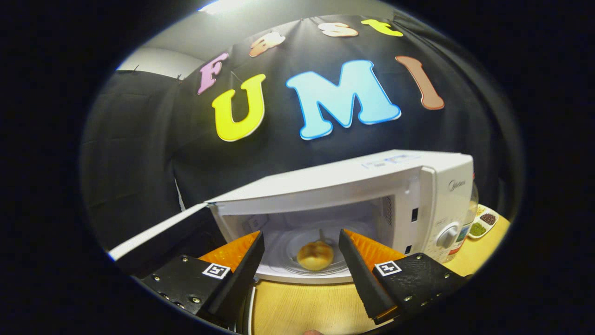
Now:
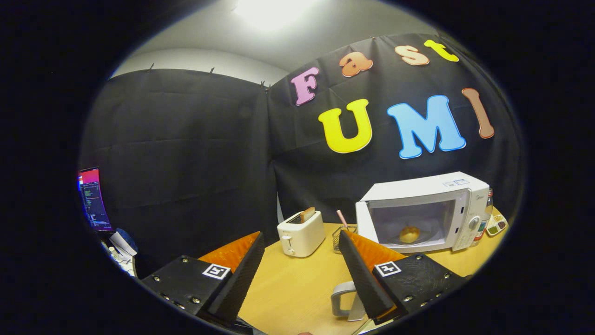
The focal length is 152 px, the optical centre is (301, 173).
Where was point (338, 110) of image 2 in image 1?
[232, 92]
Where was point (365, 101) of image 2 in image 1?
[262, 76]
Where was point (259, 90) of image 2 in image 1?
[172, 84]
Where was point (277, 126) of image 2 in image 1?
[178, 120]
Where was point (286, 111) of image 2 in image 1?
[187, 102]
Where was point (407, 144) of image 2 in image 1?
[310, 119]
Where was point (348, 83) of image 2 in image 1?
[252, 62]
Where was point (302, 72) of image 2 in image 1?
[213, 60]
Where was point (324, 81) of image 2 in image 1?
[229, 64]
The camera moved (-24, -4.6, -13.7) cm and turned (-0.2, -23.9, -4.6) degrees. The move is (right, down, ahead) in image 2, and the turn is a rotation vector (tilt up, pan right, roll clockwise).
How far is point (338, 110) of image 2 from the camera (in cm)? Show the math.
In image 1: (232, 92)
Lens distortion: too large to triangulate
Depth by eye ≈ 77.8 cm
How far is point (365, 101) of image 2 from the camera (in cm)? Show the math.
In image 1: (262, 76)
Lens distortion: too large to triangulate
Depth by eye ≈ 66.7 cm
